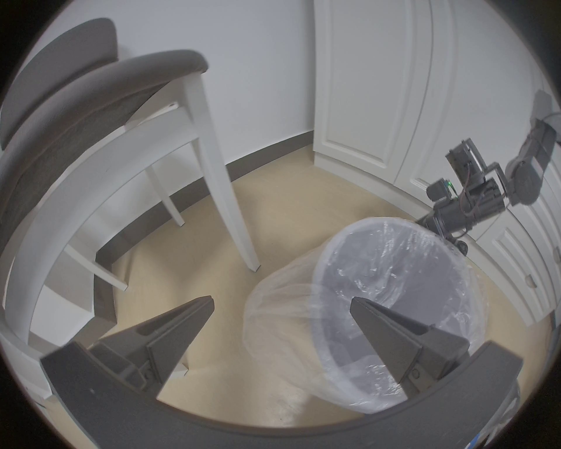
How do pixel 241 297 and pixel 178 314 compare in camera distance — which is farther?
pixel 241 297

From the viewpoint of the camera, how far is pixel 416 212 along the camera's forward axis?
18.46 inches

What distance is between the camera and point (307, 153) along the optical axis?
2.831 feet

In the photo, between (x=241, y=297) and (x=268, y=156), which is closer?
(x=241, y=297)

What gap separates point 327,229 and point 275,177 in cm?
37.1

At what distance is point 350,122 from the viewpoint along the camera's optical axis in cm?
47.2

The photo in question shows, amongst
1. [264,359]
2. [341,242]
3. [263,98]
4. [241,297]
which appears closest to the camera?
[341,242]

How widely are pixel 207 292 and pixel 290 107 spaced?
0.912 metres

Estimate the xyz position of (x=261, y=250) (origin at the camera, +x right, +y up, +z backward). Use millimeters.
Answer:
(-58, -76, -453)

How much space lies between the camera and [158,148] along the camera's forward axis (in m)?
0.111

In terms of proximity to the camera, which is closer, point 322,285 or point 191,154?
point 322,285

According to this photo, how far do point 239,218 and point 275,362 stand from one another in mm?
317

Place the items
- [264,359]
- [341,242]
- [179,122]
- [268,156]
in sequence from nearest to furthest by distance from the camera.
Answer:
1. [179,122]
2. [341,242]
3. [264,359]
4. [268,156]

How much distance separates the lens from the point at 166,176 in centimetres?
48.1

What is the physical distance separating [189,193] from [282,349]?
0.647 meters

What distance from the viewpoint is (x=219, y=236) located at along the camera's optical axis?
0.497 metres

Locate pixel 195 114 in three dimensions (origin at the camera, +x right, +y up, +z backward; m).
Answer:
(-0.091, 0.118, -0.126)

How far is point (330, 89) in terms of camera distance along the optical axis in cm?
43.5

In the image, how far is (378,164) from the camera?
1.606ft

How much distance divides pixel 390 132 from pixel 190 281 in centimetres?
79.4

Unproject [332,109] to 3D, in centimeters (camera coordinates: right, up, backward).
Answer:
(20.5, 45.2, -48.5)

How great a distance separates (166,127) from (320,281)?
8.54 inches

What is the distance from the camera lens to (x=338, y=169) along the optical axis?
664 mm
